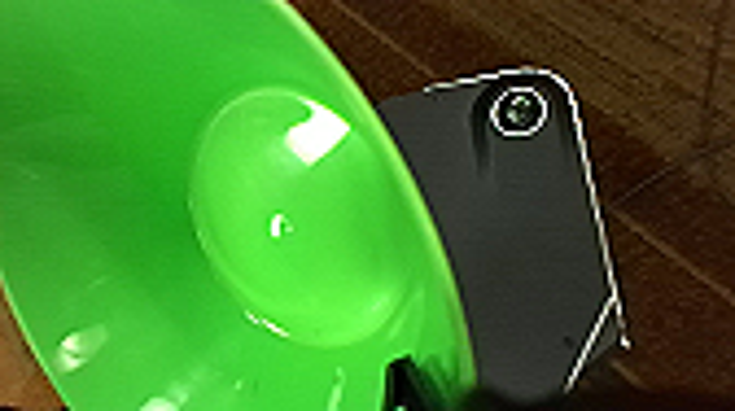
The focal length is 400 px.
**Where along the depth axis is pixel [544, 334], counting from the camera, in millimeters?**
400 mm.

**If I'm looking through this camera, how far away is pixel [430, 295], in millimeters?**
118 mm.

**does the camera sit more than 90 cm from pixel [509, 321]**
No.

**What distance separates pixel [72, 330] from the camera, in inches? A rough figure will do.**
7 in.

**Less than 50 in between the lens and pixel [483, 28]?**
Yes.

